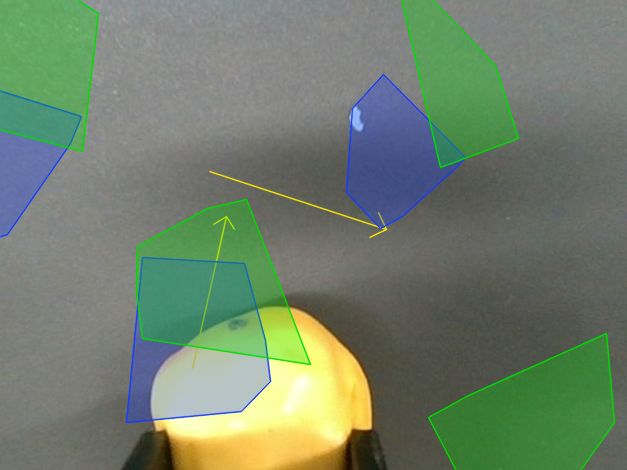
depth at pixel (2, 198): 167 millimetres.
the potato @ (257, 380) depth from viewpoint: 145 millimetres.
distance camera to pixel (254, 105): 166 millimetres.
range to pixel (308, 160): 171 millimetres.
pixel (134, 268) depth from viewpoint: 174 millimetres.
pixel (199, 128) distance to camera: 166 millimetres.
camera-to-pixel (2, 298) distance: 173 millimetres.
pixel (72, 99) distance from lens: 162 millimetres.
